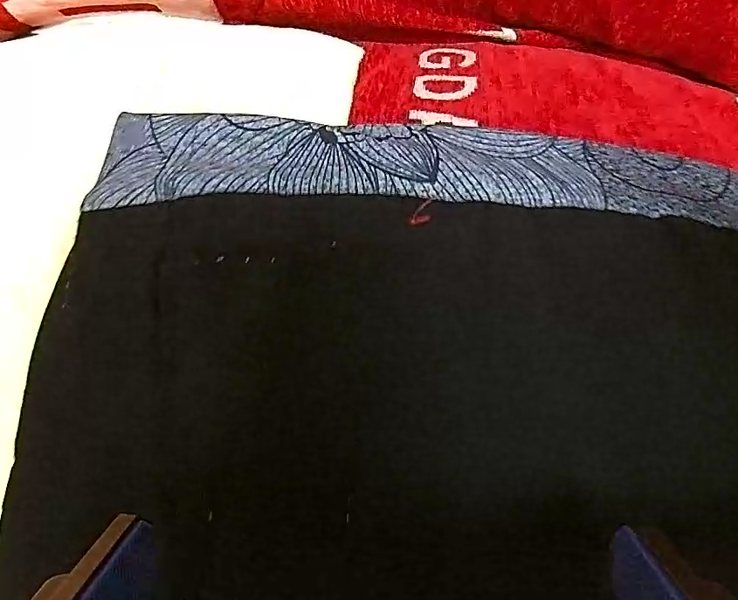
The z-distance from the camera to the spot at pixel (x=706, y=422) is 14 centimeters.
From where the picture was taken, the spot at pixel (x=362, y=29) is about 29 centimeters away.
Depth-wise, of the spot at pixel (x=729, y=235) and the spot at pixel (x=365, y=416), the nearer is the spot at pixel (x=365, y=416).
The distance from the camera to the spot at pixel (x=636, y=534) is 9 centimeters.
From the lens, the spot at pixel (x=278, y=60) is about 26 centimeters away.
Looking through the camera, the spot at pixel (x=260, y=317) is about 16 centimeters away.
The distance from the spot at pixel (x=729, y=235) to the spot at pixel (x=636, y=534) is 15 centimeters.
